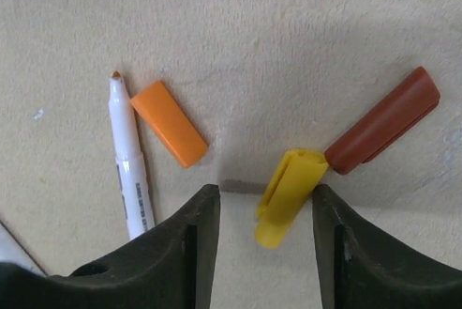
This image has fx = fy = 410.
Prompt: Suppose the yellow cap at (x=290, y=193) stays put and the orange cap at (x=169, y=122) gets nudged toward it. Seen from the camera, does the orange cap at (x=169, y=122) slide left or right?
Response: right

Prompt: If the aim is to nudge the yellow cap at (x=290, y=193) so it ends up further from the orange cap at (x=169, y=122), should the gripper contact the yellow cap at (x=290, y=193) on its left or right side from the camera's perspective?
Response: left

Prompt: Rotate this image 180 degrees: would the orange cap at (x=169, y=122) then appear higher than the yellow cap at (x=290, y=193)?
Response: no

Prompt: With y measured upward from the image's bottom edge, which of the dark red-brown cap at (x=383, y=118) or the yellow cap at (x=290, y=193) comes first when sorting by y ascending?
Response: the yellow cap

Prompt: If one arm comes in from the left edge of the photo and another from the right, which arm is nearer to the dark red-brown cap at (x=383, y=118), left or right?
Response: right

